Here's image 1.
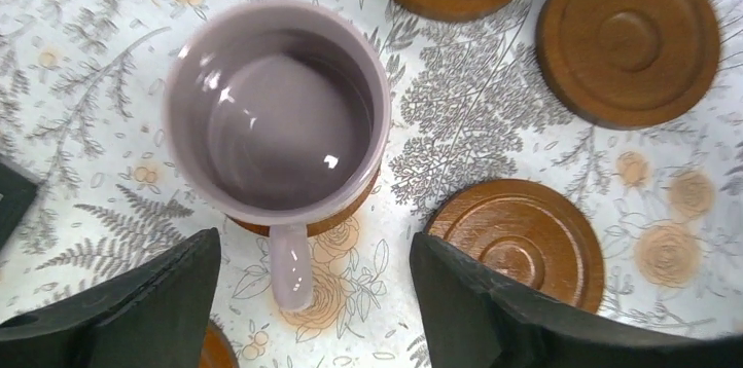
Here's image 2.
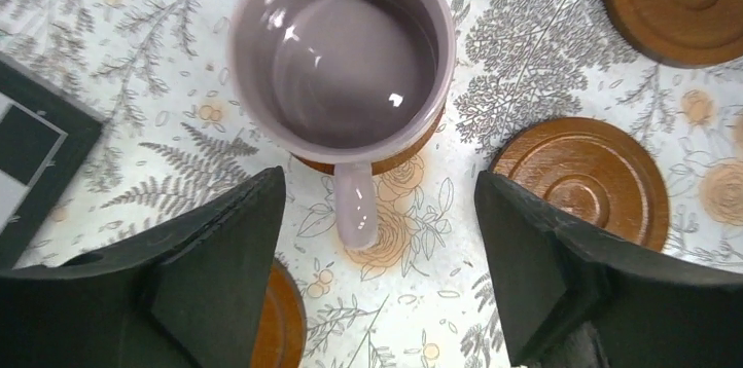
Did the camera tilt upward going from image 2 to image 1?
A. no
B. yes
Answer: B.
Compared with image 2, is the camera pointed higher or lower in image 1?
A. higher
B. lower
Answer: A.
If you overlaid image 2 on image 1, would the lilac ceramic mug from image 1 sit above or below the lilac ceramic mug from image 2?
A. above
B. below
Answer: B.
